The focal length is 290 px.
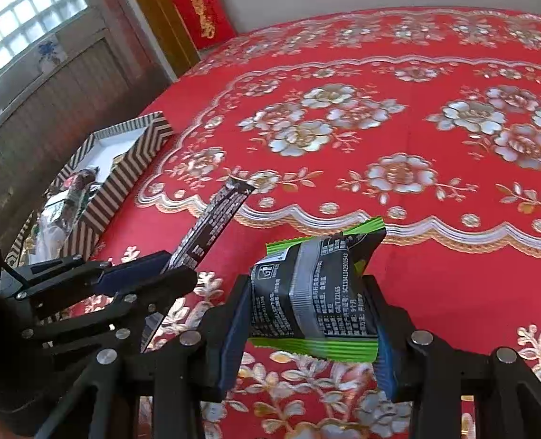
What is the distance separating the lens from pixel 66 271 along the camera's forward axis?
0.492 ft

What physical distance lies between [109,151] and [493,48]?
2.051 ft

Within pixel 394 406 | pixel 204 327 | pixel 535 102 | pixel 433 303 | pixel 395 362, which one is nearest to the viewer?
pixel 395 362

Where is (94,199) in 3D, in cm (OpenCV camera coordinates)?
(-19.7, -2.0, 28.3)

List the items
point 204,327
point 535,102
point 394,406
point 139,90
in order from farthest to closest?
point 139,90, point 535,102, point 394,406, point 204,327

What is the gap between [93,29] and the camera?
0.535 metres

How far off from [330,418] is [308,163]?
0.616 feet

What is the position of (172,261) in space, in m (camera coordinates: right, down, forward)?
(-0.064, 0.028, 0.182)

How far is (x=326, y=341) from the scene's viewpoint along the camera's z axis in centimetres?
9.6

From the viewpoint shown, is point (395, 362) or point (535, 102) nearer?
point (395, 362)

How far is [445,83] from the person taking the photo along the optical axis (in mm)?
243

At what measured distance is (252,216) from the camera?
22.4cm

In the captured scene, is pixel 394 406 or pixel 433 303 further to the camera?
pixel 433 303

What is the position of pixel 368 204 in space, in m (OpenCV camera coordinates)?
(0.066, -0.010, 0.190)

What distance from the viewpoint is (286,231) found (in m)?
0.203

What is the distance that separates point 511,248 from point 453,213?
45 millimetres

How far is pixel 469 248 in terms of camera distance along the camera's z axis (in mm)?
141

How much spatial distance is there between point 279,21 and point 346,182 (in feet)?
2.038

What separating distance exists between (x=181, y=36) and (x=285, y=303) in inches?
35.22

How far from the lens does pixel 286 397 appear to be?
0.133 meters

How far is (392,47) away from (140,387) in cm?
44.0

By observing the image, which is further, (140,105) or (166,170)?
(140,105)

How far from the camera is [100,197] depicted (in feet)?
0.953
